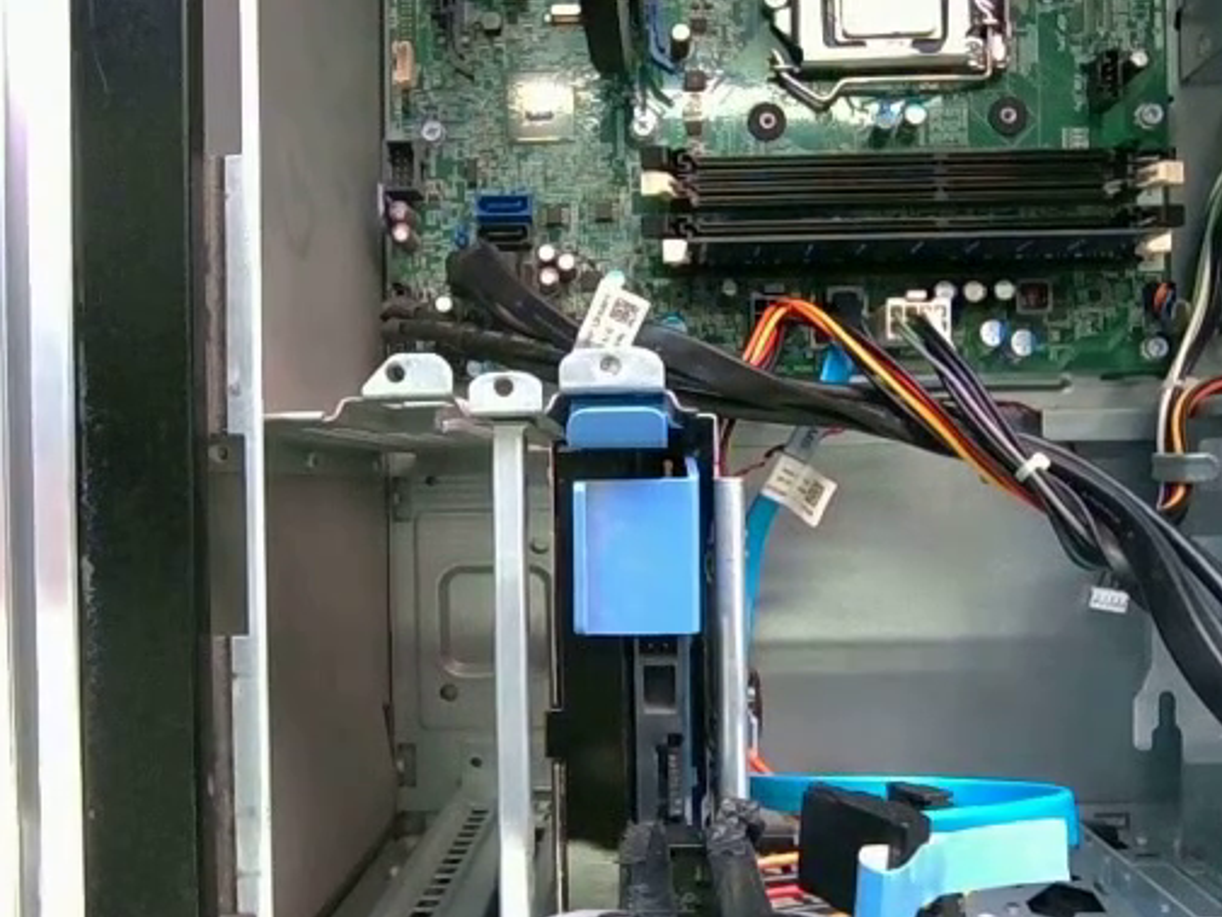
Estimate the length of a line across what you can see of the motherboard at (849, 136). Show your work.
Real span ≈ 24.5 cm
Edges: (388, 136), (1169, 136)
Span in the image = 1169 − 388 = 781 px
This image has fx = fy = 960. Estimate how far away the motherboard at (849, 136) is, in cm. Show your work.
Distance from the camera = focal length × real span / span in the image = 960 × 24.5 / 781 = 30.1 cm
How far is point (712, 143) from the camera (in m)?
0.299
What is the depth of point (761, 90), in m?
0.299
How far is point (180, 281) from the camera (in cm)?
14.5
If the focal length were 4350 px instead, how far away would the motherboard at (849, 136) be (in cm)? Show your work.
Distance from the camera = focal length × real span / span in the image = 4350 × 24.5 / 781 = 136.5 cm
